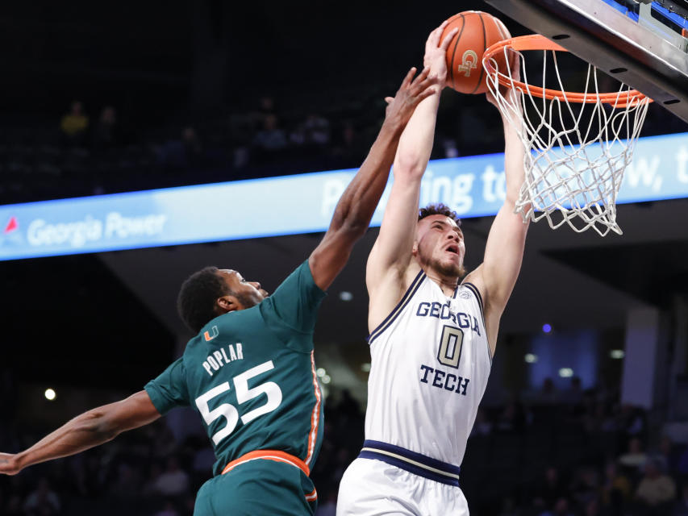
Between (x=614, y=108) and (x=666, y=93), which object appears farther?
(x=614, y=108)

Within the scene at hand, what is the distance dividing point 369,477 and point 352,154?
1024 centimetres

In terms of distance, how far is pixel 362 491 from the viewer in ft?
11.5

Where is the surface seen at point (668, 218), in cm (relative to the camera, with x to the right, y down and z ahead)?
(403, -49, 1297)

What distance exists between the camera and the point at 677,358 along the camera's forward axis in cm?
1648

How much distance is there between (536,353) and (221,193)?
866 centimetres

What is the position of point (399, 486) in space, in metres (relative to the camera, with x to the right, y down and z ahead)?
(0.19, 0.77, 3.51)

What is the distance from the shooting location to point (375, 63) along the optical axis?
861 inches

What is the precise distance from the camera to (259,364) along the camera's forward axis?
392cm

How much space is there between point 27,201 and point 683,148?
9.64 meters

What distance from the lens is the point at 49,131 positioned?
861 inches

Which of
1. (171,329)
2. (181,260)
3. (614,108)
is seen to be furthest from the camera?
(171,329)

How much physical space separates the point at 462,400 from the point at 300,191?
33.8ft

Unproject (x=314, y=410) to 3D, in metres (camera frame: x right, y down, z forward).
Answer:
(-0.11, 0.58, 3.96)

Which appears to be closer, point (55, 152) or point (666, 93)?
point (666, 93)

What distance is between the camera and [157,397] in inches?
166

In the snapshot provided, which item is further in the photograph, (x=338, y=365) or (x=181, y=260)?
(x=338, y=365)

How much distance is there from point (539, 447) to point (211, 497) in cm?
1070

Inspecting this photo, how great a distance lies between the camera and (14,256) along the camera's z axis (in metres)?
15.8

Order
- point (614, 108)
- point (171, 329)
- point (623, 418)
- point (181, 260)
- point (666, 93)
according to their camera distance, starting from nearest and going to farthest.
point (666, 93), point (614, 108), point (623, 418), point (181, 260), point (171, 329)

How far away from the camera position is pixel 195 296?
422 centimetres

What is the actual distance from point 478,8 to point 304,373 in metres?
15.4

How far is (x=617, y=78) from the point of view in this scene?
3.83 meters
